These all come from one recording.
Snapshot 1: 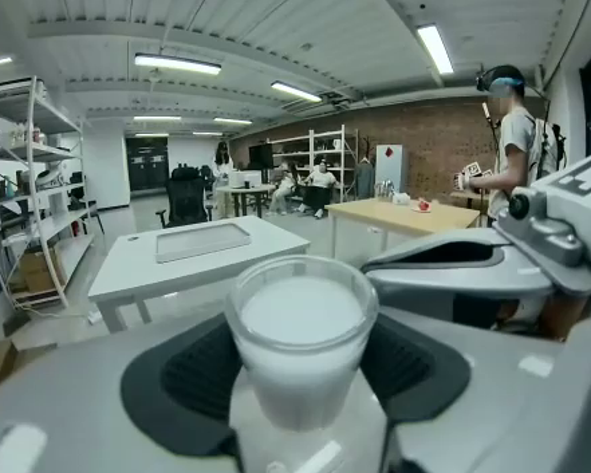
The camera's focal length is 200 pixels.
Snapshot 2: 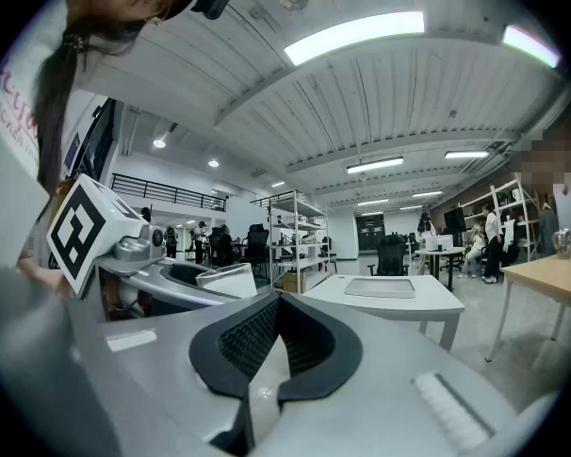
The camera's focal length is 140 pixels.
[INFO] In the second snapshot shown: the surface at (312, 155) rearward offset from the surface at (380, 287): 186 centimeters.
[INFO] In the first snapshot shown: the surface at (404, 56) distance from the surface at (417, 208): 231 centimeters.
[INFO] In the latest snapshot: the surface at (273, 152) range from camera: 234 centimeters.
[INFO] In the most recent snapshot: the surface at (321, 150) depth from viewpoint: 230 centimeters.
